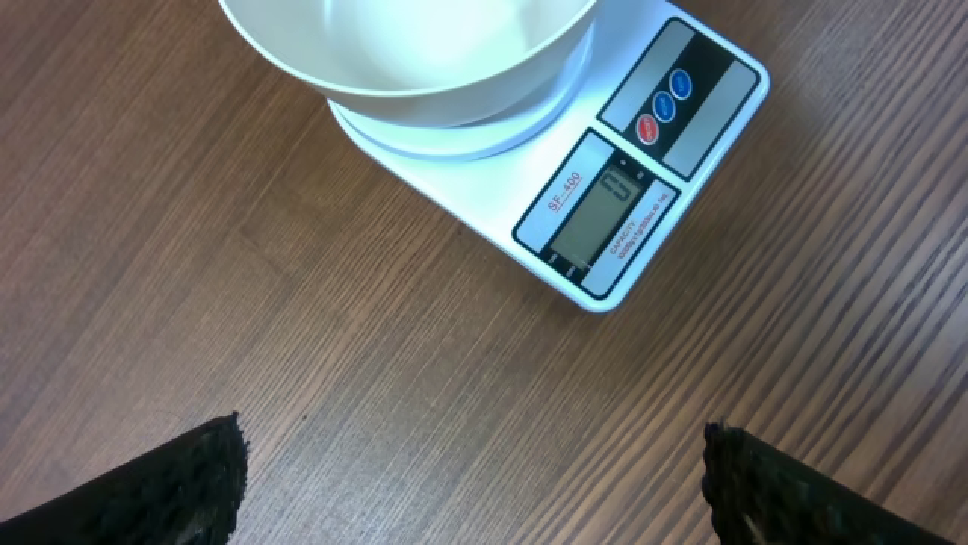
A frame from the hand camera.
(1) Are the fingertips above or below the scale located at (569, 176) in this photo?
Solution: Below.
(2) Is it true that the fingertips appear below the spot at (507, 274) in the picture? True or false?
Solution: True.
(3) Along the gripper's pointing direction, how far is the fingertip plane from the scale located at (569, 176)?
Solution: 16.6 centimetres.
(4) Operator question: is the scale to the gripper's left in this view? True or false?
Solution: False.
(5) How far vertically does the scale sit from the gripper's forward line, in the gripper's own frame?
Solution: Up 0.9 centimetres.
